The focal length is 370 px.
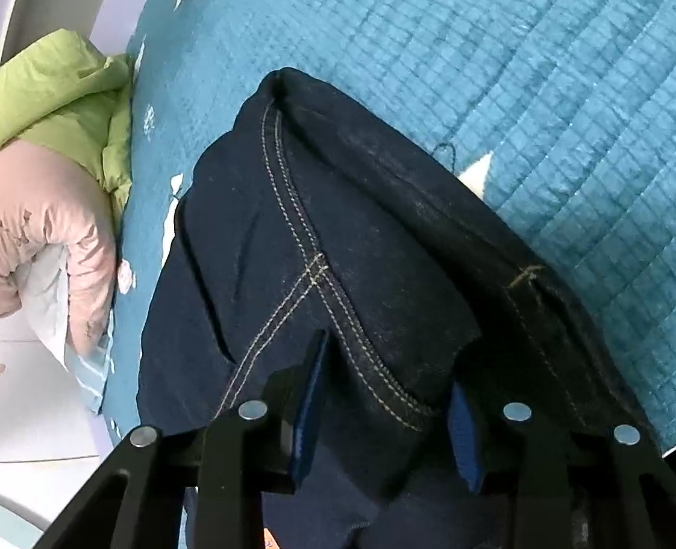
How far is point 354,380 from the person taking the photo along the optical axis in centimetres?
11.6

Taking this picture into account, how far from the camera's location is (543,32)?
0.110m

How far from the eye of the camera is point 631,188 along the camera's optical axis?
96 millimetres

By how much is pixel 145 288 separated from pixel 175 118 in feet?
0.808

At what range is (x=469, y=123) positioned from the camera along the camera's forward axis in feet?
0.462

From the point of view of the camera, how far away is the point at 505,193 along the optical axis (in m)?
0.132

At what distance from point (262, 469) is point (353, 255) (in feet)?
0.248

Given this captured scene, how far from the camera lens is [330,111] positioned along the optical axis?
0.504ft

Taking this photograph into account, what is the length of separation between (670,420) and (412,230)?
0.122 meters

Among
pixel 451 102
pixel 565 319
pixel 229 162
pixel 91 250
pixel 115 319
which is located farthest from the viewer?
pixel 115 319

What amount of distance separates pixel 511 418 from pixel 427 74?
5.94 inches

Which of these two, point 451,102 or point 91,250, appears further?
point 91,250

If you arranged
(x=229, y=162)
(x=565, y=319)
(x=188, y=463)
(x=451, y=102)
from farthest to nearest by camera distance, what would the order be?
(x=229, y=162)
(x=451, y=102)
(x=565, y=319)
(x=188, y=463)

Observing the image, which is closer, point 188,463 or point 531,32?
point 188,463

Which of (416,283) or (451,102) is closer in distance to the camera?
(416,283)

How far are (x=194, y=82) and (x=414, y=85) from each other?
32.3cm

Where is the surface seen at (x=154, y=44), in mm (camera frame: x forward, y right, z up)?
(554, -370, 430)

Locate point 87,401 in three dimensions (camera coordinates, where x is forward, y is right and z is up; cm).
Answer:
(90.4, -77.5, -39.7)

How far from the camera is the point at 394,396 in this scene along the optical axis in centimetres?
10.7

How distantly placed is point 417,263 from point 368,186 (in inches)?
1.61

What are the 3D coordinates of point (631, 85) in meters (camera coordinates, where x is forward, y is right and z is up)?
(0.089, 0.103, 0.067)

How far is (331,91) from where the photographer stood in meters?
0.156

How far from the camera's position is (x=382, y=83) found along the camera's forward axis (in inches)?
6.83
